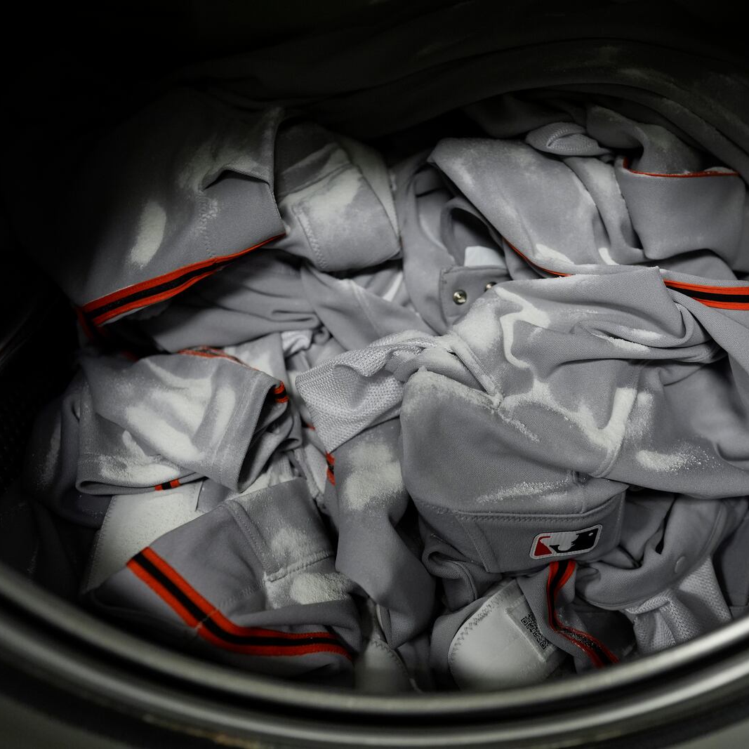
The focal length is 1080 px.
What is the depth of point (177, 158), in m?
0.546
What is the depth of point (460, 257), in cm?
59.2
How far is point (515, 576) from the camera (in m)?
0.530
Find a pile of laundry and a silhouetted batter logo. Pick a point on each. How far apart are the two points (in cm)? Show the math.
Pile of laundry: at (441, 376), depth ≈ 51.5 cm
Silhouetted batter logo: at (565, 542), depth ≈ 50.8 cm
Difference in the image plane ≈ 9.7 cm
Depth difference = 51.5 − 50.8 = 0.7 cm
Distance = √(difference in the image plane² + depth difference²) = √(9.7² + 0.7²) = 9.7 cm
